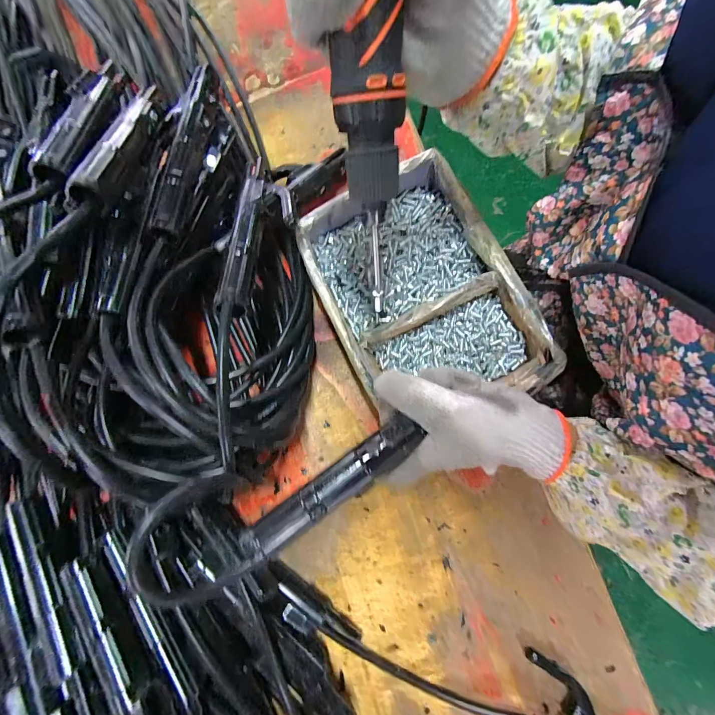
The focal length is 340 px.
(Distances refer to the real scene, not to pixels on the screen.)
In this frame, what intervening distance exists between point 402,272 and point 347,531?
0.283m

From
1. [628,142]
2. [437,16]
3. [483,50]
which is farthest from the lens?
[628,142]

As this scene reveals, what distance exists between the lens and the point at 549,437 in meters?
0.244

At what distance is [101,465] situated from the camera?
25.3cm

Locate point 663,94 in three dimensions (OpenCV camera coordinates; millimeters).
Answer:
(192, -165, 220)

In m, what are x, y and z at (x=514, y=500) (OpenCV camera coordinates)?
(0.160, 0.146, 0.348)

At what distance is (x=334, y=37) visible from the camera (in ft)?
0.533

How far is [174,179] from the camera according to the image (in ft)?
1.049

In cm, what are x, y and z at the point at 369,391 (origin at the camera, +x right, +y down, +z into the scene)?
(1.1, 3.3, 32.2)

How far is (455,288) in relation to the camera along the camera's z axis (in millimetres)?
361

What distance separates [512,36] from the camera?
19.6 cm

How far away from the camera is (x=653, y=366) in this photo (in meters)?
0.200

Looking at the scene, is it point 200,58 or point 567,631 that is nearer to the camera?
point 567,631

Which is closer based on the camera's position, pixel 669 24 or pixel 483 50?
pixel 483 50

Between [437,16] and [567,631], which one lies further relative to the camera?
[567,631]

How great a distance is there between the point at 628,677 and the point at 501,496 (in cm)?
18.1

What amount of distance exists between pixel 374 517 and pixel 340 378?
0.151 metres

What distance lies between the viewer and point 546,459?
0.800ft

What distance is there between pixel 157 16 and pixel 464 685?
85.4cm

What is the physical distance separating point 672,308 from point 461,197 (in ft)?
0.734

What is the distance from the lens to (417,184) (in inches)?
15.20

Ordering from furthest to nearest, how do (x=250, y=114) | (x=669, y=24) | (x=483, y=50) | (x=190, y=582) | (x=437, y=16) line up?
1. (x=250, y=114)
2. (x=190, y=582)
3. (x=669, y=24)
4. (x=483, y=50)
5. (x=437, y=16)

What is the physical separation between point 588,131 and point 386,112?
6.95 inches
